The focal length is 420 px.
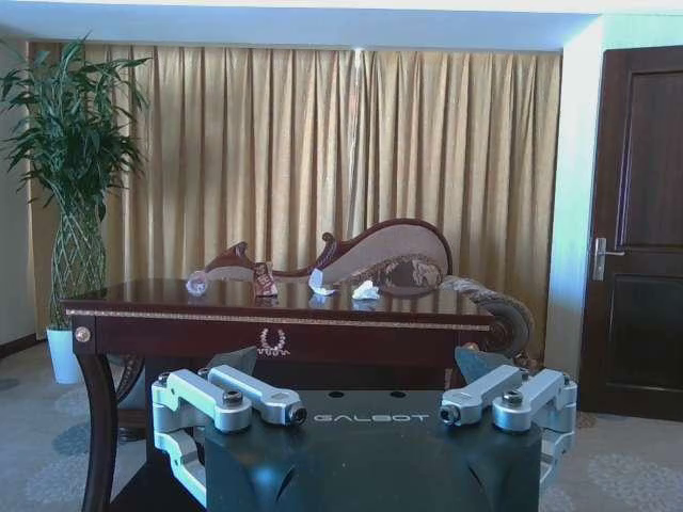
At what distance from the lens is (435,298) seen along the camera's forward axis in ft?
4.38

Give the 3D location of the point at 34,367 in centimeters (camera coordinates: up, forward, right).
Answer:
(-75.3, 283.6, -207.7)

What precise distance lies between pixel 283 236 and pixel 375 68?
1468 millimetres

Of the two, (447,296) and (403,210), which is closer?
(447,296)

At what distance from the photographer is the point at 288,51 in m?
3.17

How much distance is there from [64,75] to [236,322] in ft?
7.49

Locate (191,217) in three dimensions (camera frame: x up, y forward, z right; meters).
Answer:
(0.324, 3.291, -1.150)

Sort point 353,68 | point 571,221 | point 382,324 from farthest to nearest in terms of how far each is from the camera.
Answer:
point 353,68, point 571,221, point 382,324

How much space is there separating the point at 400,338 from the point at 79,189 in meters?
2.35

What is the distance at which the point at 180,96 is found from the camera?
320.2 centimetres

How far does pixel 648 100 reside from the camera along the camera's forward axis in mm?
2233

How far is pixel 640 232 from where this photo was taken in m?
2.27

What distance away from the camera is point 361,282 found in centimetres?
244.0

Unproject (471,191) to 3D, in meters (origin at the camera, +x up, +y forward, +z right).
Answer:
(0.520, 3.254, 1.043)

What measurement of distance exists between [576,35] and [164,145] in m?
2.96

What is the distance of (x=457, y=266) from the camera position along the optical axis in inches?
130.19

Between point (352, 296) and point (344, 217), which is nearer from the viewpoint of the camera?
point (352, 296)

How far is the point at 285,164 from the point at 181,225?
3.123 feet

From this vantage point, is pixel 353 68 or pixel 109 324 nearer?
pixel 109 324

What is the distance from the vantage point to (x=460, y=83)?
10.493 ft

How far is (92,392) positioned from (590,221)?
2513 millimetres

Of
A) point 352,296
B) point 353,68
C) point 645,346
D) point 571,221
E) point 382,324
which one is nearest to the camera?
point 382,324

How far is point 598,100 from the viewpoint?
232.5cm
